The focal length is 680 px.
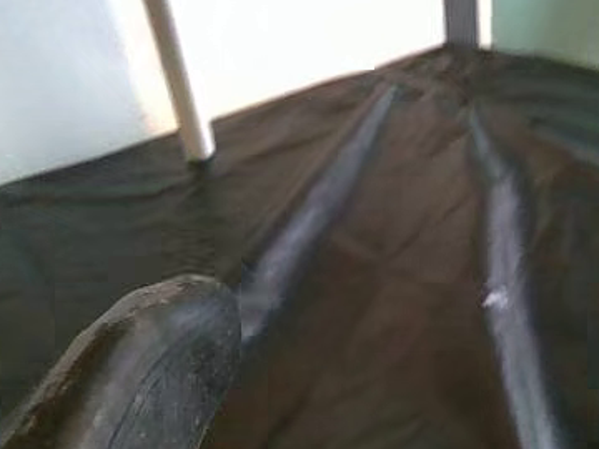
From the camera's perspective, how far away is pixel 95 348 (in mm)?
74

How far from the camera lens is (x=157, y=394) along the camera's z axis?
0.243ft

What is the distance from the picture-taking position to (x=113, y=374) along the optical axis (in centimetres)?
7.0

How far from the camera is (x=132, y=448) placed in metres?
0.07
